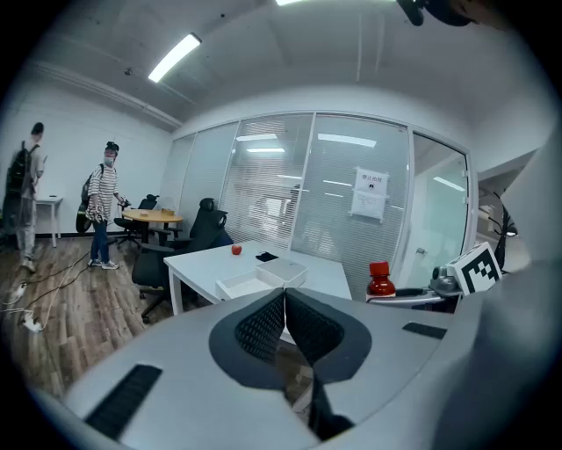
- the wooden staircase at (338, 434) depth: no wooden staircase in view
